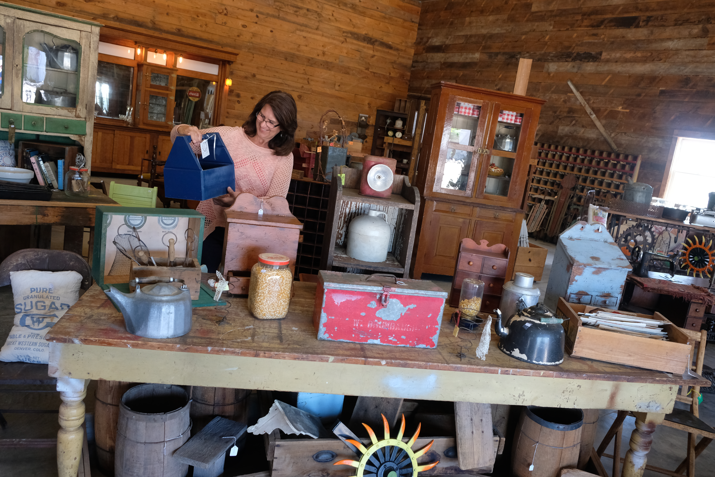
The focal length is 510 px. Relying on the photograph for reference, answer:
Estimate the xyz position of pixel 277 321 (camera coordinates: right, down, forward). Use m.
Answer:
(-0.30, 0.31, 1.88)

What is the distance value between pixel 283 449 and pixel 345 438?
235mm

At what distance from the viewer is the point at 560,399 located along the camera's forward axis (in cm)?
186

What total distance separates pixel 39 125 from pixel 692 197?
8184mm

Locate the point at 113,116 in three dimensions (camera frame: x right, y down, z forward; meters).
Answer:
(-4.23, -2.12, 8.76)

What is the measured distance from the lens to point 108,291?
1.56 metres

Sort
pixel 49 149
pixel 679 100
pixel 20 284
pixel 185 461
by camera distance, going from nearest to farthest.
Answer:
pixel 185 461 → pixel 20 284 → pixel 49 149 → pixel 679 100

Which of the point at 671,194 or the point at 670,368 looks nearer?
the point at 670,368

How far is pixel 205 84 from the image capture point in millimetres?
9195

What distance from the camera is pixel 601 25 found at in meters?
7.69

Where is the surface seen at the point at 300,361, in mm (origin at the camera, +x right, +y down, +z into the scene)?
(-190, 409, 1681)

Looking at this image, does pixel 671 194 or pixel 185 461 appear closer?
pixel 185 461

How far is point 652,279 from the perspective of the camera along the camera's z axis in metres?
3.73

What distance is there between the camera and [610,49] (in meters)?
7.63

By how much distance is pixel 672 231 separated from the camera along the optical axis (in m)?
6.27

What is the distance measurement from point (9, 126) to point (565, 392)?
4.28 meters

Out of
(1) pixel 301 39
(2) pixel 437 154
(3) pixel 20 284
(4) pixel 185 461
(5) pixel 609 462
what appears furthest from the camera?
(1) pixel 301 39

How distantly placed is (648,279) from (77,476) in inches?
147

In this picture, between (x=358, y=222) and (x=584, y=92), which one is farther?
(x=584, y=92)

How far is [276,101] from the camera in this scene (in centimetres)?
235

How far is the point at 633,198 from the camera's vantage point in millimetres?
5539

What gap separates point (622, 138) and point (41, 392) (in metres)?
8.26

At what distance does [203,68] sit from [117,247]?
8.00 m
